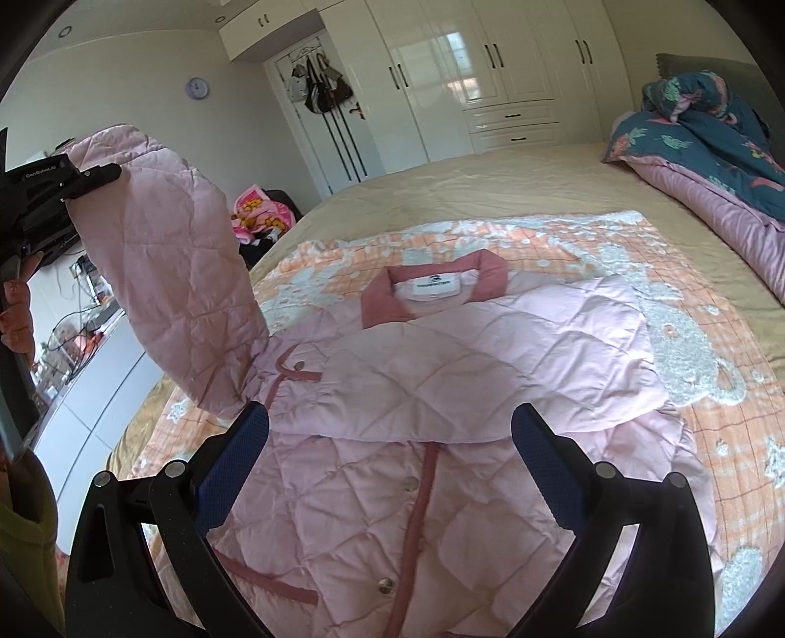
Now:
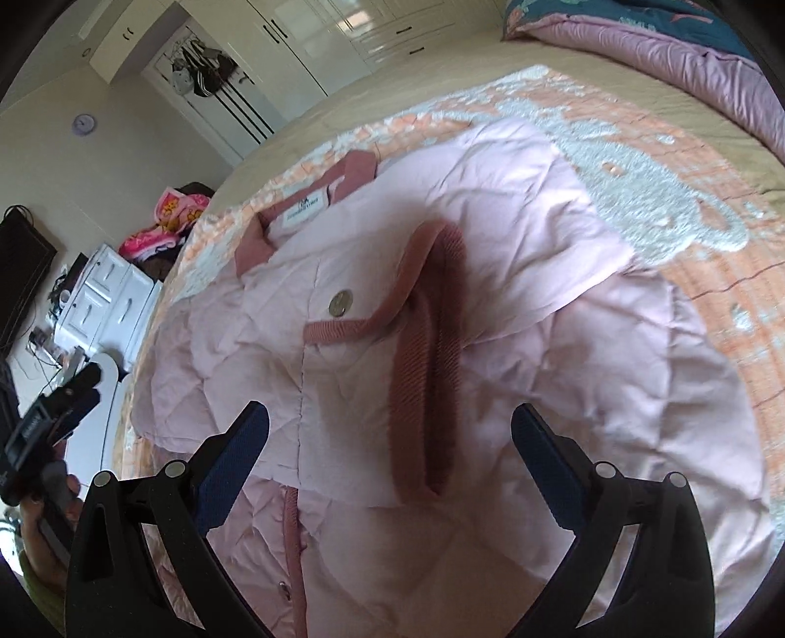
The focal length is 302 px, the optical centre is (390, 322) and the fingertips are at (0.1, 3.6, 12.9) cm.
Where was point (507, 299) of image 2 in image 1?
[596, 411]
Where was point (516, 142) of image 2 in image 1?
[620, 305]
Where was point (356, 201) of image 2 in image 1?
[502, 310]
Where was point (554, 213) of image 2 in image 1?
[632, 365]
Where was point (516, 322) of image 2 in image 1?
[597, 425]
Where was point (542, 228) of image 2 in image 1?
[623, 374]
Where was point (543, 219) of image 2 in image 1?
[625, 367]
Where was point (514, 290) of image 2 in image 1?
[602, 407]
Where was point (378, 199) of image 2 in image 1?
[521, 317]
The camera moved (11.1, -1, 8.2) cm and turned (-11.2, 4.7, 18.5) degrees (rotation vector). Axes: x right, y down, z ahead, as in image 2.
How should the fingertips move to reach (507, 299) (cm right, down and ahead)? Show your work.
In image 1: (596, 411)
Lens distortion: too large to triangulate
Depth ≈ 14.3 cm
Right of the camera ≈ 5.8 cm
Down from the camera ≈ -1.2 cm
Offset = (right, down, depth) - fingertips = (5.8, -1.2, 14.3) - (0.1, 3.6, 12.9) = (5.7, -4.8, 1.4) cm
Is that point where the fingertips would close? no
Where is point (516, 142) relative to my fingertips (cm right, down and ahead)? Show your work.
In image 1: (620, 305)
Lens distortion: too large to triangulate
Depth ≈ 18.4 cm
Right of the camera ≈ 9.5 cm
Down from the camera ≈ -13.7 cm
Offset = (right, down, depth) - fingertips = (9.5, -13.7, 18.4) - (0.1, 3.6, 12.9) = (9.4, -17.3, 5.5) cm
Is that point where the fingertips would close? no
